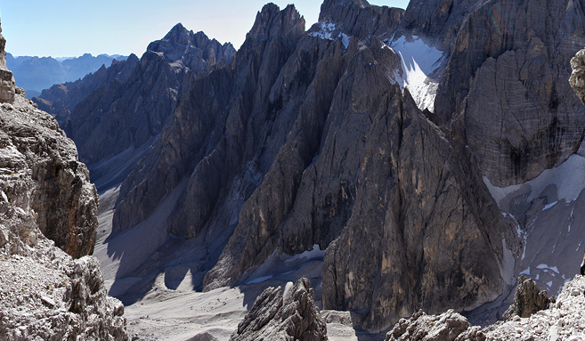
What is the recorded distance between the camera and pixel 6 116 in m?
11.4

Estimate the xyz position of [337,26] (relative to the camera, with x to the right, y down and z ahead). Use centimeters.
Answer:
(677, -2134, 6952)

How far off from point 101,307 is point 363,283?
84.2ft

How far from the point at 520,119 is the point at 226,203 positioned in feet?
118

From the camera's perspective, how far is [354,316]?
1313 inches

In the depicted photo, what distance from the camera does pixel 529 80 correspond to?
1621 inches

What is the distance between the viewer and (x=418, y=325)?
14058mm

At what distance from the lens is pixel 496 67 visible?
1692 inches

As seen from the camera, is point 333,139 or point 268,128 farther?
point 268,128

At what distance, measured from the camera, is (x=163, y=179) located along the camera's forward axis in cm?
6741

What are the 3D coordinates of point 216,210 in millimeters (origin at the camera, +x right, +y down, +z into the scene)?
(-9619, 5118, 61024)

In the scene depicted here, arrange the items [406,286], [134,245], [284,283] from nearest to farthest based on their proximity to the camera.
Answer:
1. [406,286]
2. [284,283]
3. [134,245]

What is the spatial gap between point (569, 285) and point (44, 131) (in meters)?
12.9

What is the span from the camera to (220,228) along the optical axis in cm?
5842

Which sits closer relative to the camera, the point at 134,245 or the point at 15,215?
the point at 15,215

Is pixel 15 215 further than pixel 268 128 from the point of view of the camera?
No

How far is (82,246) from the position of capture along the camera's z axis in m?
13.0

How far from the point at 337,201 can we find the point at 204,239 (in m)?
19.9

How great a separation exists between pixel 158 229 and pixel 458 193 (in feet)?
133

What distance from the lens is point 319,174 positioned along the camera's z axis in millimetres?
47798

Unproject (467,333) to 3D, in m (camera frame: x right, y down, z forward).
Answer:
(4.72, 4.38, 12.49)

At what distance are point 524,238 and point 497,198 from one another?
4619 millimetres

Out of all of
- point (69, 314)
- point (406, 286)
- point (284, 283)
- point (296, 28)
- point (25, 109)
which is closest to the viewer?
point (69, 314)
